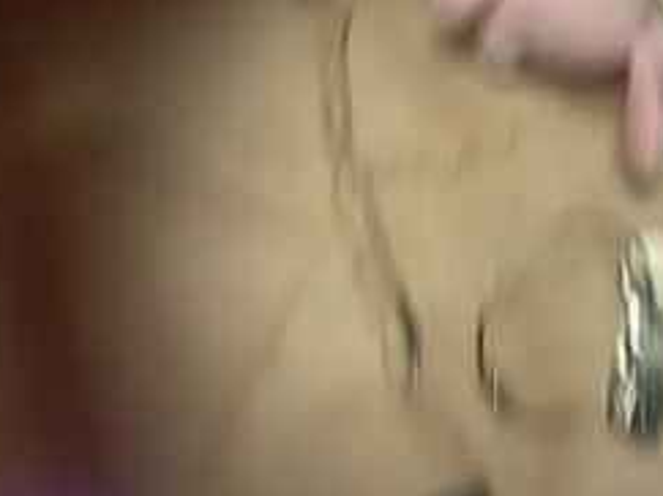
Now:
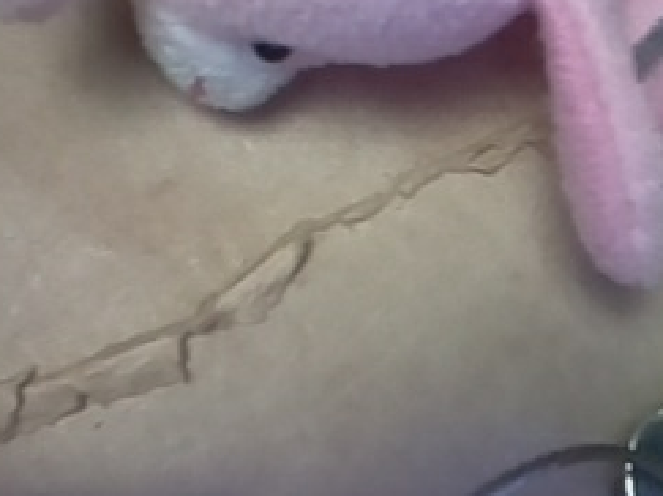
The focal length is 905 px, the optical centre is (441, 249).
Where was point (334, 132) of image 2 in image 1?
[536, 93]
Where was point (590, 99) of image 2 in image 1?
[641, 99]
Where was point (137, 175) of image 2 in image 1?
[455, 92]
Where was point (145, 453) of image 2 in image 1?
[436, 200]
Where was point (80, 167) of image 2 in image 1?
[434, 83]
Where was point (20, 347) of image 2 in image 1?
[397, 147]
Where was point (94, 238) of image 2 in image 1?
[434, 112]
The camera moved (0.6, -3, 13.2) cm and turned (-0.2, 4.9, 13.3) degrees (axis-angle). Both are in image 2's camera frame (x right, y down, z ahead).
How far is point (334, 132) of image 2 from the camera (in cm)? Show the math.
Match in image 1: (536, 93)
Lens distortion: small
Corrected for the turn = (536, 93) rotated by (0.2, -4.9, -13.3) degrees = (420, 82)
Parallax in x = 420 - 334 = 86 px
Pixels from centre = 420 - 441 = -21 px
Depth = (focal length · move right - pixels from centre · move ahead) / parallax = (905 · 0.6 - (-21) · 13.2) / 86 = (543 - (-277.2)) / 86 = 820.2 / 86 = 9.5 cm
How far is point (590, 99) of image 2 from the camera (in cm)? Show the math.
Match in image 1: (641, 99)
Lens distortion: small
Corrected for the turn = (641, 99) rotated by (0.2, -4.9, -13.3) degrees = (522, 65)
Parallax in x = 522 - 590 = -68 px
Pixels from centre = 522 - 441 = 81 px
Depth = (focal length · move right - pixels from centre · move ahead) / parallax = (905 · 0.6 - 81 · 13.2) / (-68) = (543 - 1069.2) / (-68) = -526.2 / (-68) = 7.7 cm
